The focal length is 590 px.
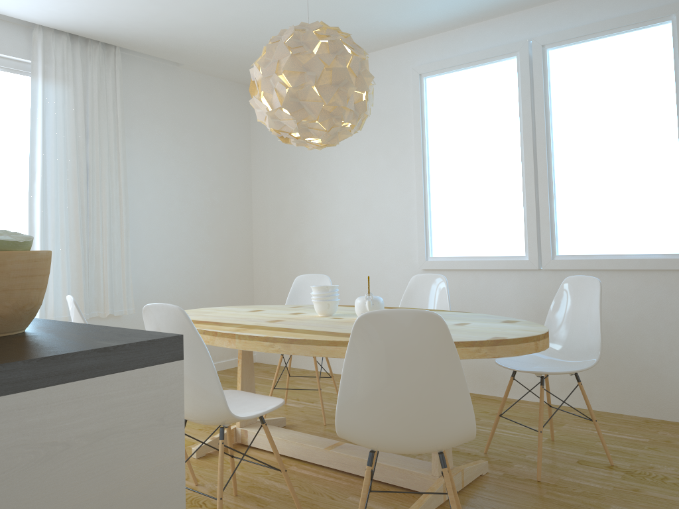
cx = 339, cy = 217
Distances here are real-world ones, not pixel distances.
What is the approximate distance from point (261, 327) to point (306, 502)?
0.77 metres

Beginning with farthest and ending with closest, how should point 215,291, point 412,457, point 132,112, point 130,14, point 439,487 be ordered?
point 215,291 > point 132,112 > point 130,14 > point 412,457 > point 439,487

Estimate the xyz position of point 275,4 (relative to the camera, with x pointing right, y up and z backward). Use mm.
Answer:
(-423, 1411, -3882)

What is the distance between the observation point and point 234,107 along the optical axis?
222 inches

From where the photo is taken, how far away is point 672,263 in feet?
11.3

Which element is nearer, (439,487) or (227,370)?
(439,487)

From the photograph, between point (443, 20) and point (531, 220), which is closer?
point (531, 220)

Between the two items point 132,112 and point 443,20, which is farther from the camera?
point 132,112

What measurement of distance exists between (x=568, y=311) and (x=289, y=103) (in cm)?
182

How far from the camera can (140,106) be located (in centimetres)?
483

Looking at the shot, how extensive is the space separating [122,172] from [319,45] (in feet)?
8.14

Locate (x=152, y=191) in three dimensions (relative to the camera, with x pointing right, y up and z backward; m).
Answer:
(-1.55, 0.21, -4.87)

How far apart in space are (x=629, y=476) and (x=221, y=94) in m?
4.41

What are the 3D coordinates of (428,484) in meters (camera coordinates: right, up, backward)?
(0.38, -1.15, -2.52)

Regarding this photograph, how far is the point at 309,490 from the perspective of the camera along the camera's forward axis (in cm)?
263

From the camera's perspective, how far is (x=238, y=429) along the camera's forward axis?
3.27 meters

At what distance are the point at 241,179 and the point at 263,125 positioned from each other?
1.86ft

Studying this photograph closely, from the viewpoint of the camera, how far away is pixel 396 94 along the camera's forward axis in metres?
4.73

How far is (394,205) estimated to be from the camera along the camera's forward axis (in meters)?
4.72

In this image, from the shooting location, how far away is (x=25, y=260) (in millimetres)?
974

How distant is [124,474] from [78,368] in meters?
0.18

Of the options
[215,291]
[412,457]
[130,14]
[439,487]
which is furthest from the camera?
[215,291]

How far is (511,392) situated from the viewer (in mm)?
4087
